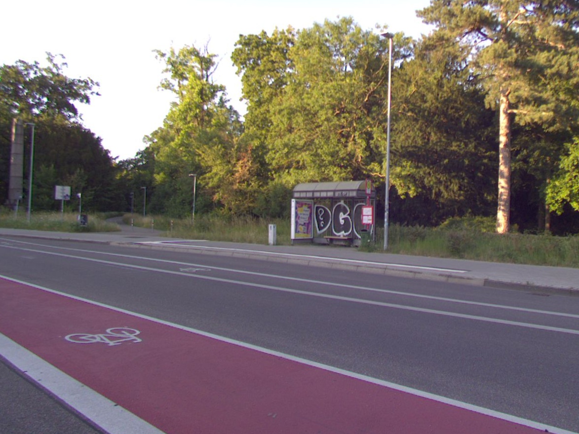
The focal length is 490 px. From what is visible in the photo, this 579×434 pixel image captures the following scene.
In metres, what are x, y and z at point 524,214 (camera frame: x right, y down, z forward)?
(26.70, -0.18, 53.34)

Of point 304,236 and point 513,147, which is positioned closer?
point 304,236

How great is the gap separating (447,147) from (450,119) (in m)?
2.74

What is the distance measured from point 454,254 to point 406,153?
87.5ft

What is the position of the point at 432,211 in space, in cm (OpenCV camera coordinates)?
(1308, -42, 4381)

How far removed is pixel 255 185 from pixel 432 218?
16295 millimetres

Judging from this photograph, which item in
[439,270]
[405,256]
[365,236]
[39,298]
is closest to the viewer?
[39,298]

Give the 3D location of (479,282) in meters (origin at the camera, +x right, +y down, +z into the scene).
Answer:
(4.64, 1.56, 11.62)

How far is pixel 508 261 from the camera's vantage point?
1571cm

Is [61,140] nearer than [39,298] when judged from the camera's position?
No

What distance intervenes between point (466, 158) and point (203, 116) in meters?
29.5

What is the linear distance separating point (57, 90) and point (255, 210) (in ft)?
131

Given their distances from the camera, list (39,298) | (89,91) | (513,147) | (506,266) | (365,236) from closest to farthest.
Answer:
(39,298), (506,266), (365,236), (513,147), (89,91)

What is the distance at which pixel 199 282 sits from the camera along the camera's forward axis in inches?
453

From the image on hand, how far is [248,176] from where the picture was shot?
3816cm

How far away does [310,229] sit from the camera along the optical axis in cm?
2442

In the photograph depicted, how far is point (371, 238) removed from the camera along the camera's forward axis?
20609 millimetres

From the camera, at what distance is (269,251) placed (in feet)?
67.3

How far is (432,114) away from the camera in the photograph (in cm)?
4890

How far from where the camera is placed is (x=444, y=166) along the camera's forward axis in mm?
42586

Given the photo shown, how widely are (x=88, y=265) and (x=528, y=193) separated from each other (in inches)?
1998

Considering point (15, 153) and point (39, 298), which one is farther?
point (15, 153)

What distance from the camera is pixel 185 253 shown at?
69.0 feet
